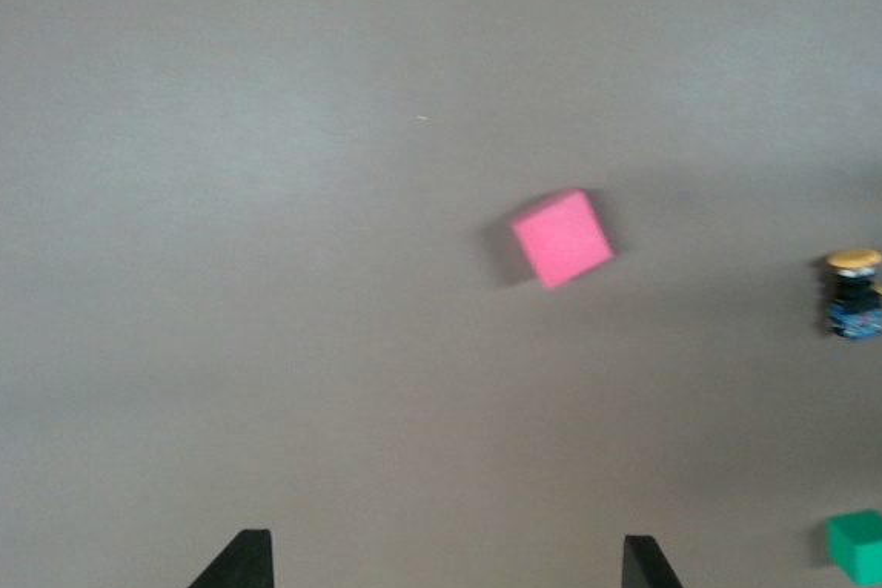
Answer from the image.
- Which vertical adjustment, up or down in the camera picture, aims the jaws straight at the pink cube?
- Up.
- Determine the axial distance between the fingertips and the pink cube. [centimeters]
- About 32.1 cm.
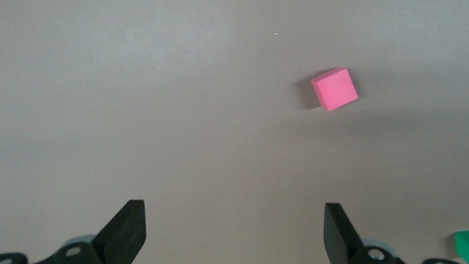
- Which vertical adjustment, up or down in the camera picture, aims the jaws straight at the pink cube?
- Up.
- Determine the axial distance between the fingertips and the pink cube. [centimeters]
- About 39.2 cm.
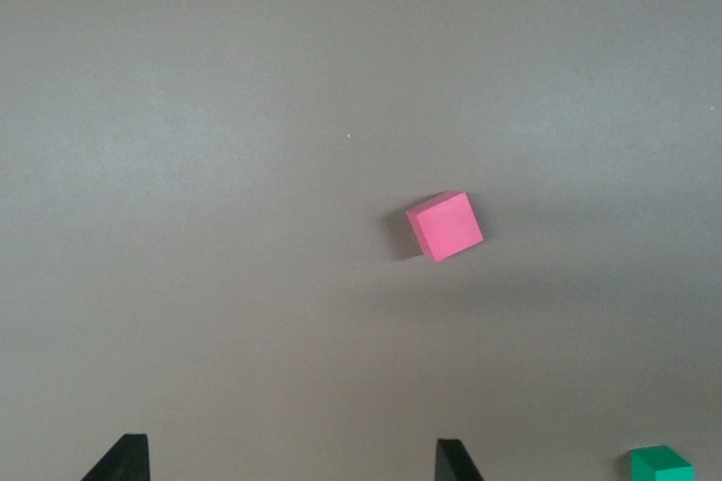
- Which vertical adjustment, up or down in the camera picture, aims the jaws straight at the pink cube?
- Up.
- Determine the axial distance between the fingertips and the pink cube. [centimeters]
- About 38.6 cm.
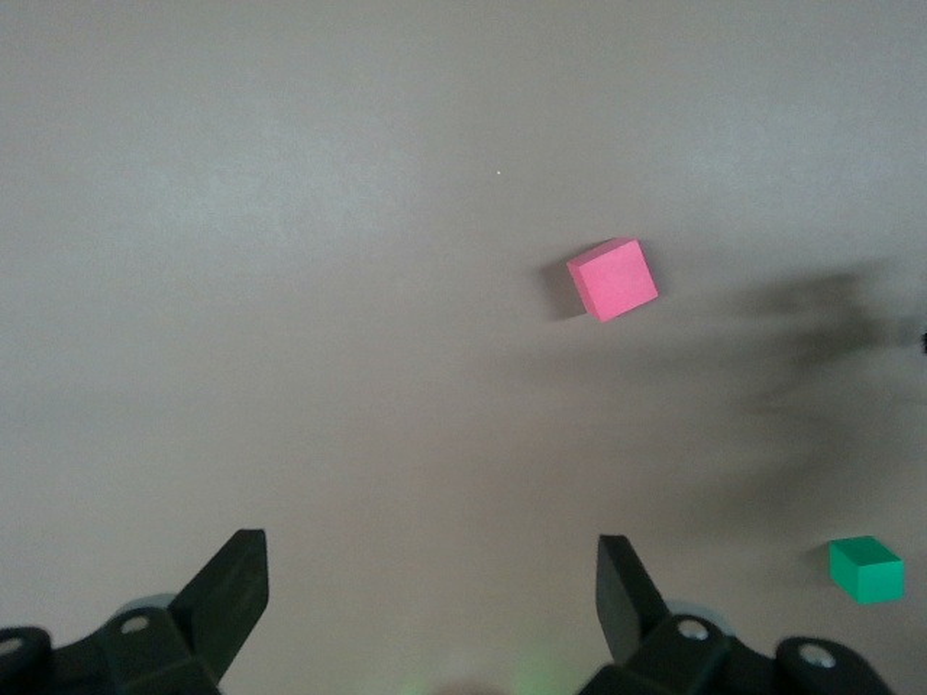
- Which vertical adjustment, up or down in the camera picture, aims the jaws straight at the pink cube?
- Up.
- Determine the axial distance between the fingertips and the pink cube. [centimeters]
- About 37.1 cm.
